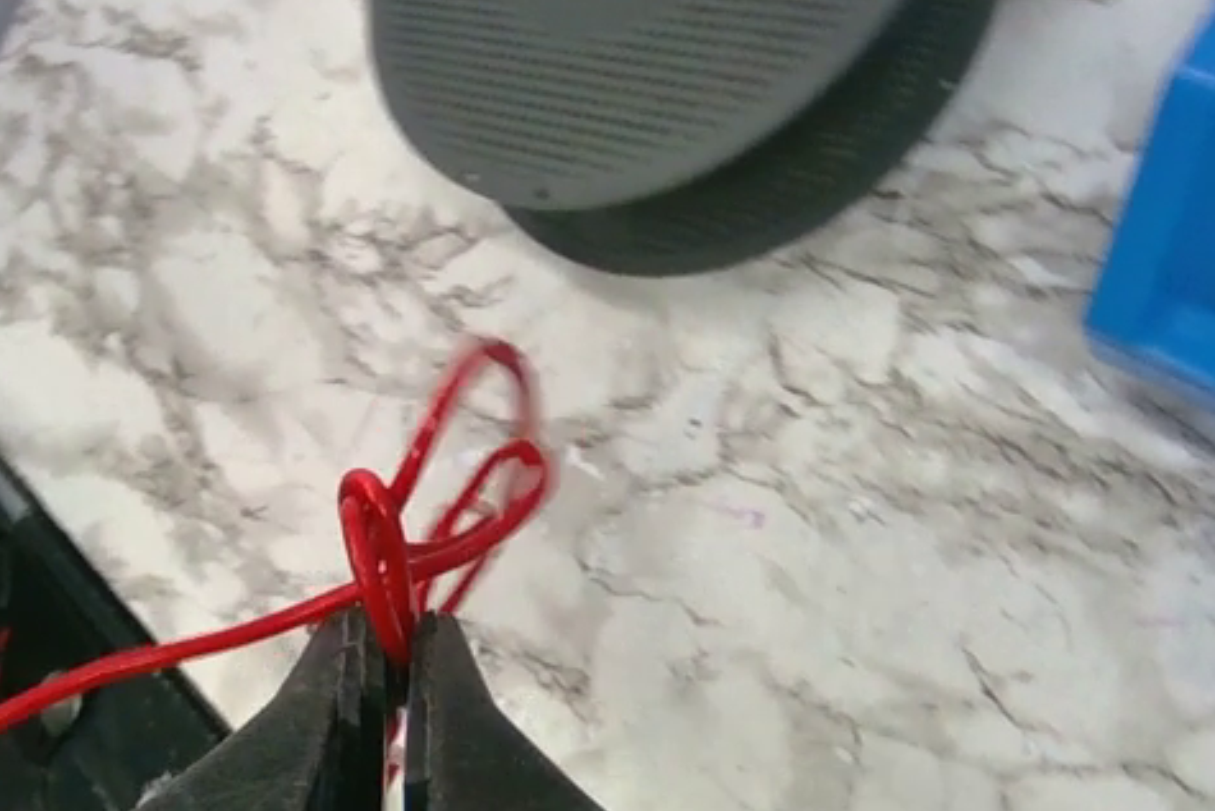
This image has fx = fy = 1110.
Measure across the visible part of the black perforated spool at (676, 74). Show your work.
Physical size ~ 18.7 cm
Edges: (379, 74), (960, 74)
Apparent size = 960 - 379 = 581 px
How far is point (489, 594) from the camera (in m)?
0.404
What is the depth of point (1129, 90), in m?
0.312
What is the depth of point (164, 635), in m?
0.495
